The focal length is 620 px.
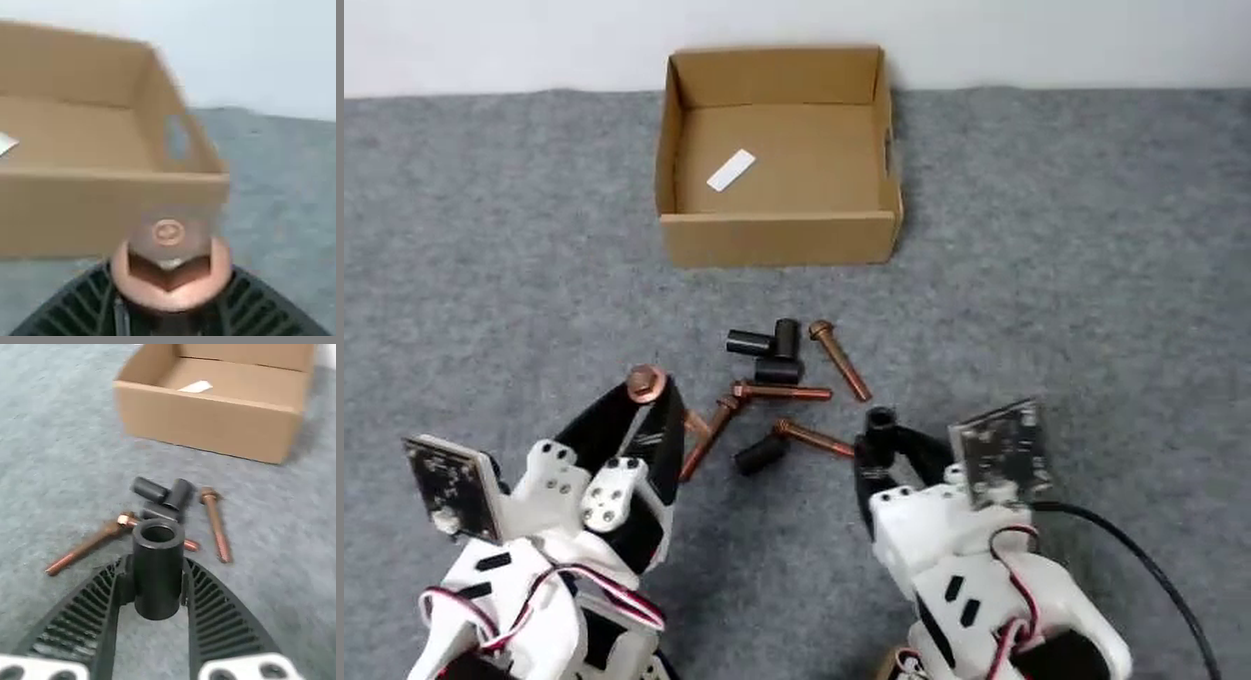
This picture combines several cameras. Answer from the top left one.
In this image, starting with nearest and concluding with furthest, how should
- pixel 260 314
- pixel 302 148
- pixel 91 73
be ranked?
1. pixel 260 314
2. pixel 91 73
3. pixel 302 148

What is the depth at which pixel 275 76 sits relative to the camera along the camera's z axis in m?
0.64

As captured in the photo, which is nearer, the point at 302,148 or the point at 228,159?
the point at 228,159

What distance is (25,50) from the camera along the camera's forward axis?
1.649ft

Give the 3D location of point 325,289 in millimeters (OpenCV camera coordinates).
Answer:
(116, 89, 453)

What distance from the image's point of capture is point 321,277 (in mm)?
464

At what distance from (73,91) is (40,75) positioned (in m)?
0.03

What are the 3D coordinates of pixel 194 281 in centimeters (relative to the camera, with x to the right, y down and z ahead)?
(0.5, 2.1, 11.6)

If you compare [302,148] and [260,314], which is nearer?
[260,314]

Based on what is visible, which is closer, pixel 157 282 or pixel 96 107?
pixel 157 282

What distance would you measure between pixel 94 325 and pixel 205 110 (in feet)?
1.74

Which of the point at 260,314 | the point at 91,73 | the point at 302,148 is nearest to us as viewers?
the point at 260,314

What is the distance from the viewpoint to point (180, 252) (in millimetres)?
116

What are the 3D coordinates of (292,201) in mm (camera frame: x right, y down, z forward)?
(108, 29, 537)

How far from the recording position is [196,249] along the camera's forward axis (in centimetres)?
11.7

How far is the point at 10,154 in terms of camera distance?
0.47 m

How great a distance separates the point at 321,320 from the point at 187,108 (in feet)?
0.61

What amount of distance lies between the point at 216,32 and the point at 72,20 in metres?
0.14

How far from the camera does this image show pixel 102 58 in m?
0.53

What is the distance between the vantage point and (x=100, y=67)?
1.749 feet

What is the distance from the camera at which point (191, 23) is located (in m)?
0.58

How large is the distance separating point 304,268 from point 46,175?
0.725ft

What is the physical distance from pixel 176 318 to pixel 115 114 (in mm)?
451
